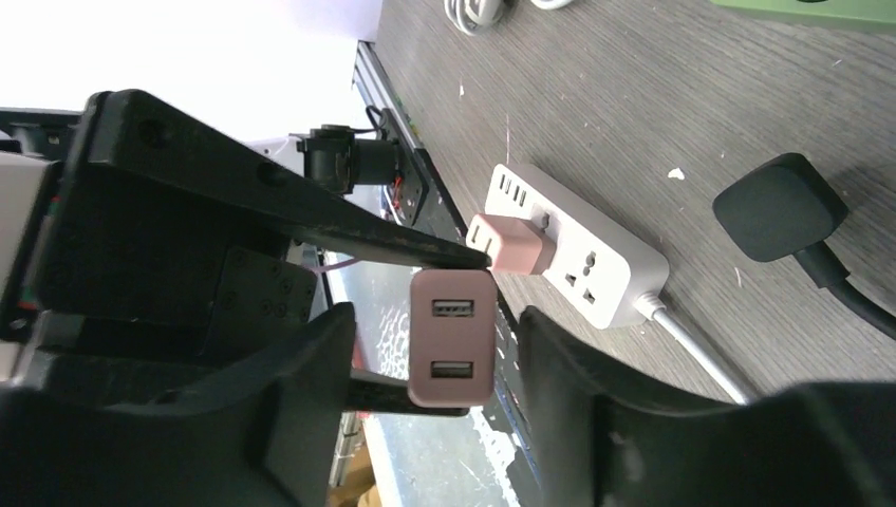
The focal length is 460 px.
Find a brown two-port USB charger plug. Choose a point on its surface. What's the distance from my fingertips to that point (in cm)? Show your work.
Where the fingertips would meet: pixel (433, 314), depth ≈ 14.9 cm
Brown two-port USB charger plug: pixel (453, 338), depth ≈ 13.2 cm
Forward = object depth - fingertip depth = 13.2 - 14.9 = -1.7 cm
Right of the fingertips ≈ 0.6 cm
Down from the fingertips ≈ 0.5 cm
Straight-line distance = √(forward² + right² + down²) = √((-1.7)² + 0.6² + 0.5²) = 1.9 cm
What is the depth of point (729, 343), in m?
0.230
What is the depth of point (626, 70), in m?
0.279
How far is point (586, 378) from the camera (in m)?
0.084
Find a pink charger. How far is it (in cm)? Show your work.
Location: (507, 251)
Edges: (466, 240), (555, 250)
Size in pixels = √((555 - 466)² + (250 - 240)²) = 90 px
Actual size ≈ 5.9 cm
Distance from the camera = focal length · actual size / size in pixels = 460 · 5.9 / 90 = 30.2 cm
